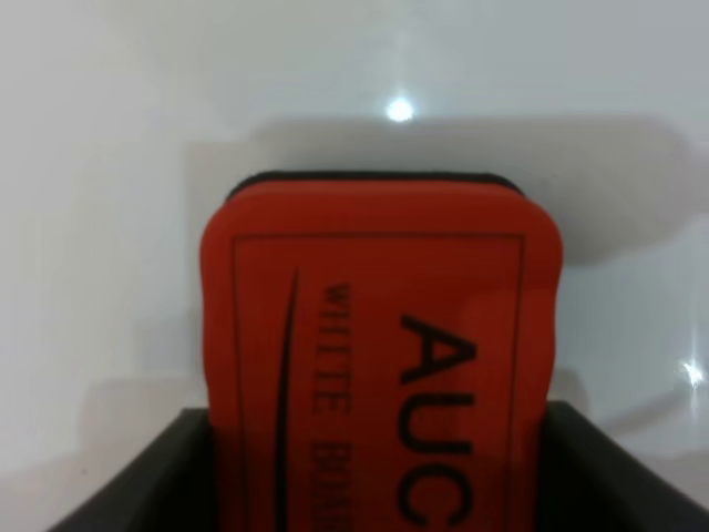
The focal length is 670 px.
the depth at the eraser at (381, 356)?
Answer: 4.3in
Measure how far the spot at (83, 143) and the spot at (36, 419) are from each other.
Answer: 2.5in
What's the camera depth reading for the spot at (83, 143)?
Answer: 5.6in
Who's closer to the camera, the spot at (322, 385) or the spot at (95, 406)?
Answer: The spot at (322, 385)
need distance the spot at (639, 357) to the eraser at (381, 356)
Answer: 2.9in
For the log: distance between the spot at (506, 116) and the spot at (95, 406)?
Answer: 4.4in
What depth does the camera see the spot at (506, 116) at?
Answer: 5.6in
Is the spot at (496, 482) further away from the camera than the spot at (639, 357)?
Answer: No
